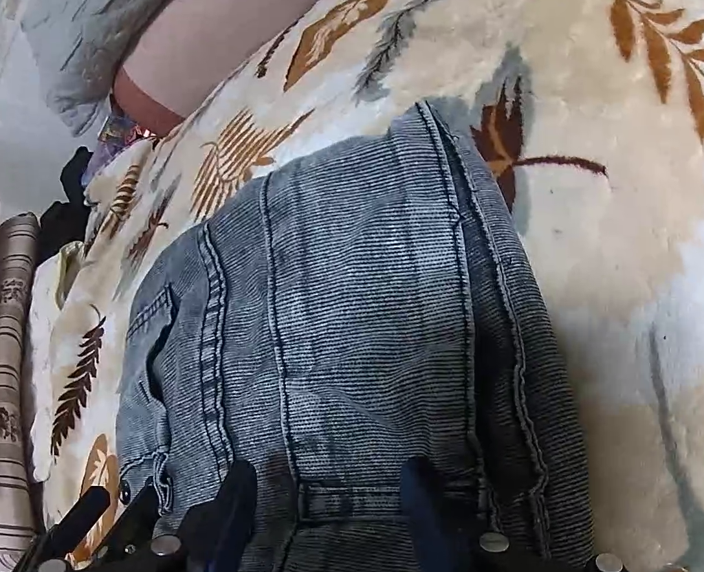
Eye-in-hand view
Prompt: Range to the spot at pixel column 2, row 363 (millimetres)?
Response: 473 mm

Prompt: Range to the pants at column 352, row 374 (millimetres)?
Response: 124 mm

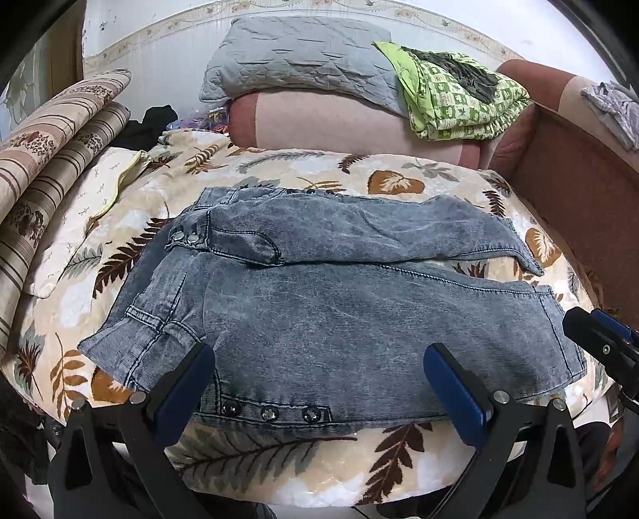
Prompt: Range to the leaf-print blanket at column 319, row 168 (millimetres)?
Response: 494 mm

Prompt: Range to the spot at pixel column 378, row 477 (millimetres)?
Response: 148 mm

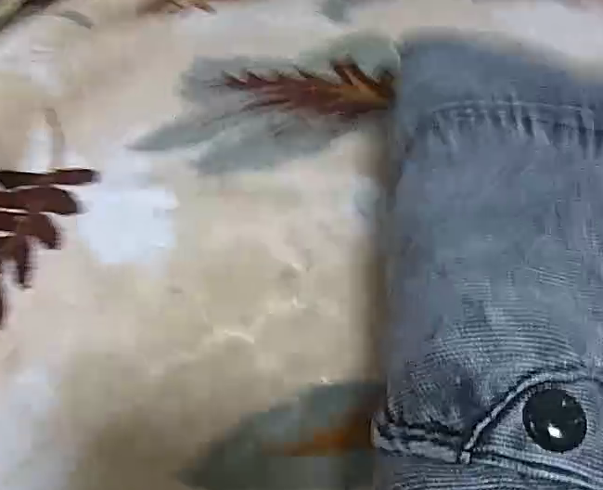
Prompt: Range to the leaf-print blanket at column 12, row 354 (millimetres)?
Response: 174 mm

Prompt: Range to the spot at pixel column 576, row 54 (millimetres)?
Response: 314 mm

